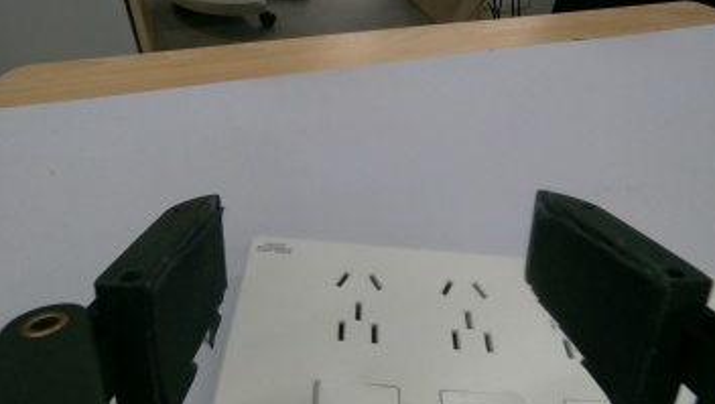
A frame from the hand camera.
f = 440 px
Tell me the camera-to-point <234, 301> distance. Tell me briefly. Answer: Around 20.0 cm.
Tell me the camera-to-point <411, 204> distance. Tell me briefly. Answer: Around 25.6 cm.
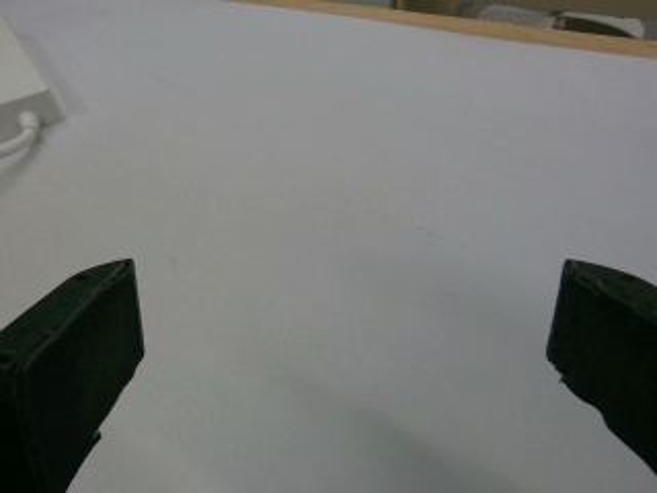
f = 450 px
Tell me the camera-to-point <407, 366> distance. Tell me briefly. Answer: Around 15.8 cm.
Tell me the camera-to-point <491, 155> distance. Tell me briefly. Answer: Around 24.7 cm.
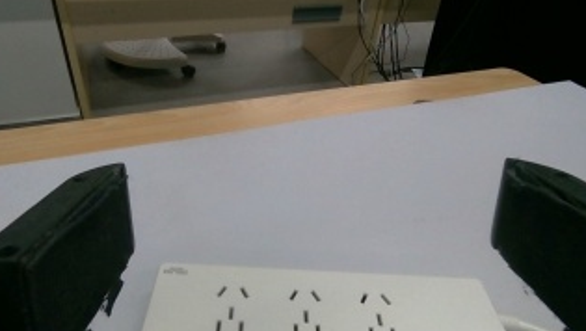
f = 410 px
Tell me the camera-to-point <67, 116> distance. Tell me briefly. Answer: Around 134.5 cm.
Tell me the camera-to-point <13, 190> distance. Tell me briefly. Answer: Around 32.3 cm.
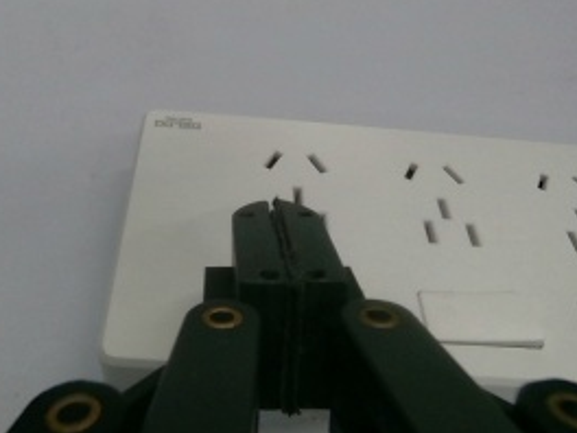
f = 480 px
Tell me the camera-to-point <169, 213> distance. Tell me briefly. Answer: Around 13.0 cm.
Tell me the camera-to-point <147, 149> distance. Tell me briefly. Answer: Around 14.2 cm.
